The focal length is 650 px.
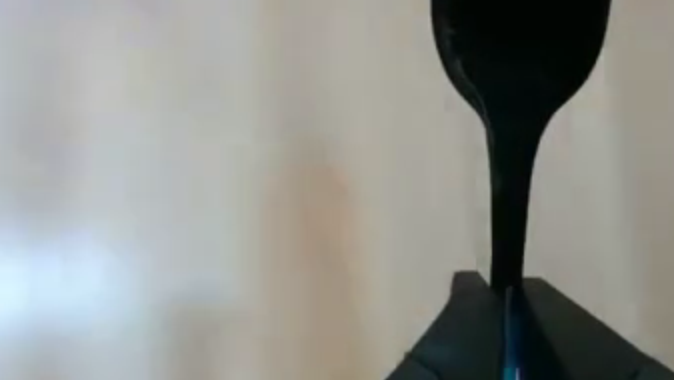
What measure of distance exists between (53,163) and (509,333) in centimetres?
25.0

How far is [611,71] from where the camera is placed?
185 millimetres

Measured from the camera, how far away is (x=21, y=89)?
11.97 inches

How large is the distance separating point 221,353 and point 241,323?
14 mm

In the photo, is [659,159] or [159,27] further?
[159,27]

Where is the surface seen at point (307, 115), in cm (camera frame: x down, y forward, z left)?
(-2.7, 23.5, 1.0)

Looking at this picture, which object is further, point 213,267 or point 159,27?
point 159,27

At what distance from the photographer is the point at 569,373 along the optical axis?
0.225ft

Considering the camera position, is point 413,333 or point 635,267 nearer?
point 635,267

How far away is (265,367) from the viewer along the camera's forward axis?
23.3cm

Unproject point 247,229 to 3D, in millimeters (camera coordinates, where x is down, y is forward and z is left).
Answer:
(14, 242, 31)

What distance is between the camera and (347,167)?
8.88 inches

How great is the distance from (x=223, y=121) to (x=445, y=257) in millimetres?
101

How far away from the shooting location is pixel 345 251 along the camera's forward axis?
223 mm

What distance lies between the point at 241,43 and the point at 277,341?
0.110m

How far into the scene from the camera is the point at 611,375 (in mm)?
66

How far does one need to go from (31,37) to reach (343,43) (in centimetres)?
15.2

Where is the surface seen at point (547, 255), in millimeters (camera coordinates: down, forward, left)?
(20, 190, -64)

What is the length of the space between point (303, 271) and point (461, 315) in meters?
0.146

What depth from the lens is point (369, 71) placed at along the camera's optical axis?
8.85 inches

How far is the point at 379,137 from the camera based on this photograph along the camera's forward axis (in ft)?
0.724

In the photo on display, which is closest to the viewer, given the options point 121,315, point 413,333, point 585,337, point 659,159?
point 585,337

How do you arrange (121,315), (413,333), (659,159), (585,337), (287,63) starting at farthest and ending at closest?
(121,315) → (287,63) → (413,333) → (659,159) → (585,337)
